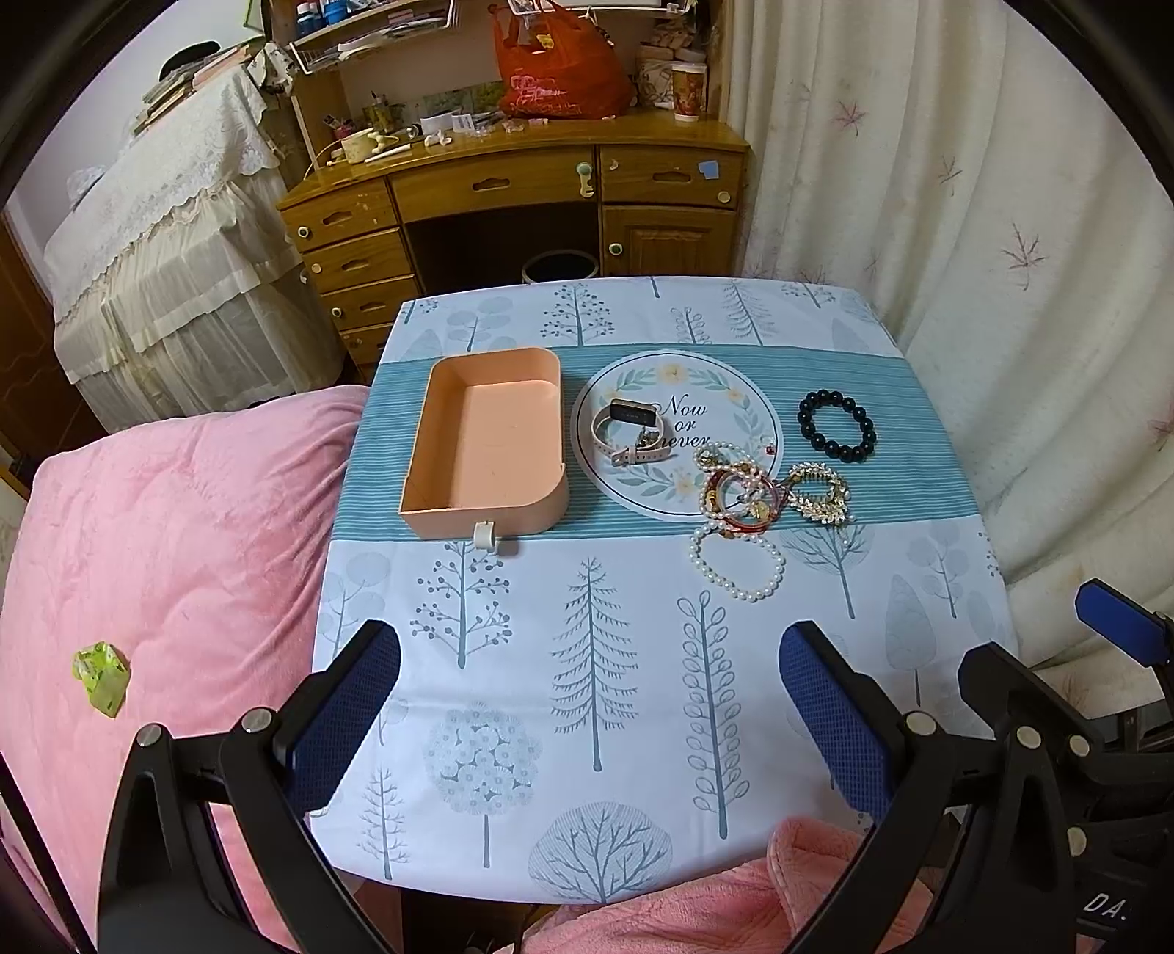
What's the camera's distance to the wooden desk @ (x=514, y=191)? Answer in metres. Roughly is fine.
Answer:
~0.87 m
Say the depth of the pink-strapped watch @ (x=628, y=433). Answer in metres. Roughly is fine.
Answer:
~0.42 m
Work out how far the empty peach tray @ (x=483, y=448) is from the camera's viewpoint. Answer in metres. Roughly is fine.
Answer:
~0.41 m
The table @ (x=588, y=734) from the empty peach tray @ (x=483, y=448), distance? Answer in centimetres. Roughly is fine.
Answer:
~26 cm
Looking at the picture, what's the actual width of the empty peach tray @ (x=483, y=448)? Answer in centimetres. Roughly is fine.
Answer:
~14 cm
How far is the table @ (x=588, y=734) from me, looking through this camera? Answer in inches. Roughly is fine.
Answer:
~11 in
